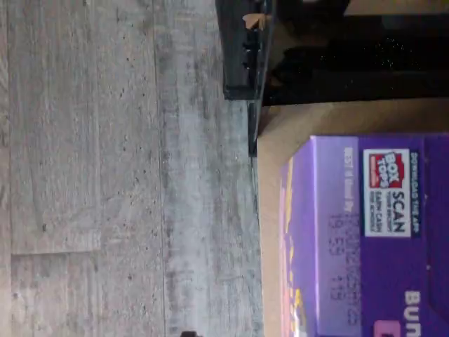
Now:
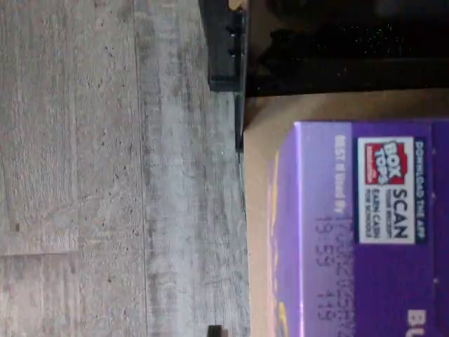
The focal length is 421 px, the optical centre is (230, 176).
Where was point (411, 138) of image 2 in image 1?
[407, 150]
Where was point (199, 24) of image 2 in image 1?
[214, 37]
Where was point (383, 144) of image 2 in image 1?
[384, 155]
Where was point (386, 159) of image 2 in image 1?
[387, 166]
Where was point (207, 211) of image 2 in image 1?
[221, 213]
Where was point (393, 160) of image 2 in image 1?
[392, 168]
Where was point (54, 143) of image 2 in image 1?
[78, 149]
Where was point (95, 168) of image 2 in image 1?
[117, 172]
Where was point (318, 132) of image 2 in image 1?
[330, 144]
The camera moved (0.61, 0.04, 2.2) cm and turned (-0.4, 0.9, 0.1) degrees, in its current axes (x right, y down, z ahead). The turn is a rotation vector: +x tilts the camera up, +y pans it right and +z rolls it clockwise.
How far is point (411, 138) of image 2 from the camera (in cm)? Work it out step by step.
Same point in image 1: (407, 150)
Lens distortion: small
Corrected for the turn = (407, 150) rotated by (0.4, -0.9, -0.1) degrees = (399, 147)
Disparity in x = 399 - 411 = -12 px
Pixels from centre = 399 - 230 = 169 px
Depth = (focal length * move right - pixels from centre * move ahead) / disparity = (421 * 0.61 - 169 * 2.2) / (-12) = (256.81 - 371.8) / (-12) = -114.99 / (-12) = 9.6 cm
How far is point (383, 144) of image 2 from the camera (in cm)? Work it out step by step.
Same point in image 1: (384, 155)
Lens distortion: small
Corrected for the turn = (384, 155) rotated by (0.4, -0.9, -0.1) degrees = (377, 152)
Disparity in y = 152 - 144 = 8 px, too small to triangulate
Depth: about 9.9 cm
